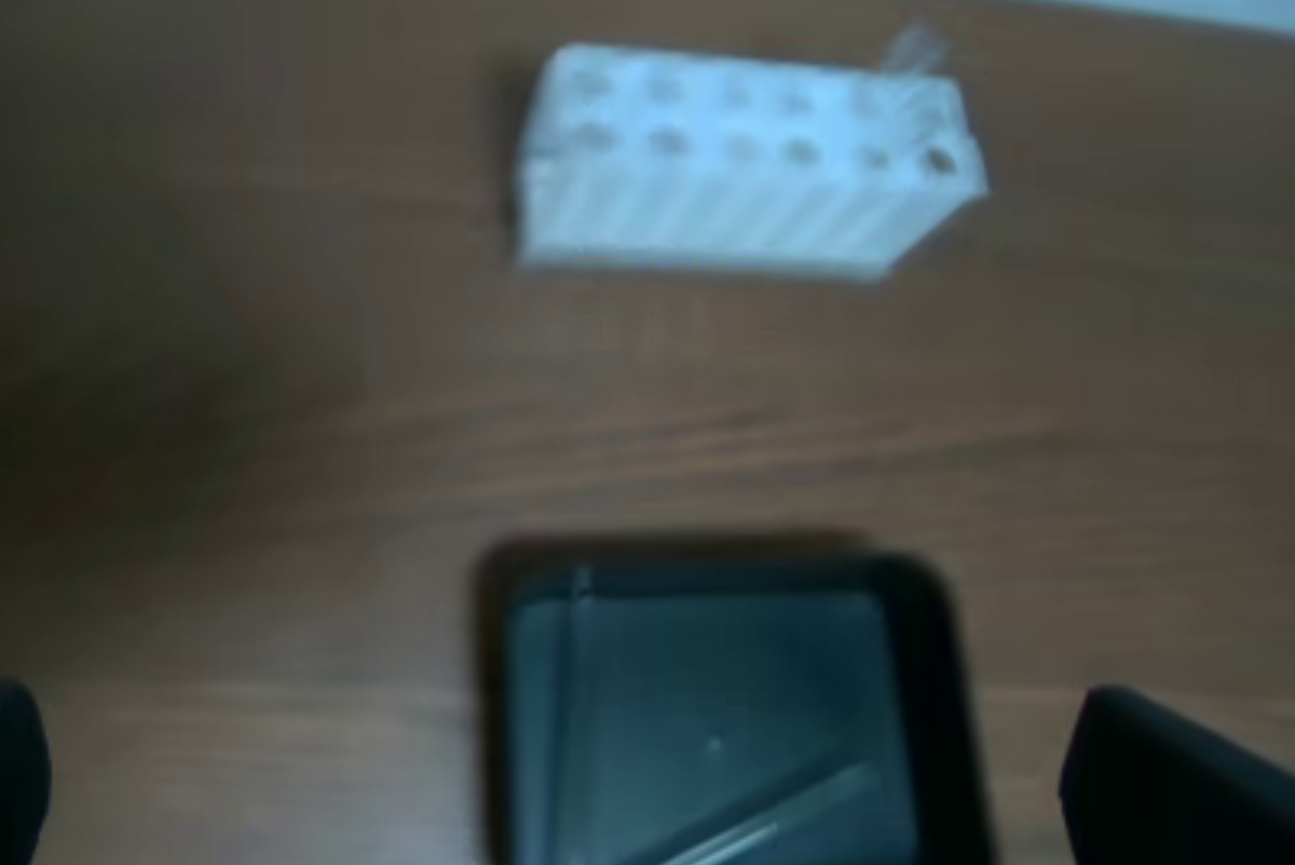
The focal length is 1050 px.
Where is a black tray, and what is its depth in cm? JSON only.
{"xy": [739, 785], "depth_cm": 41.7}
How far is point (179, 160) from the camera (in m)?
0.466
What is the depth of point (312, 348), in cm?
44.9
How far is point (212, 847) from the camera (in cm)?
37.4
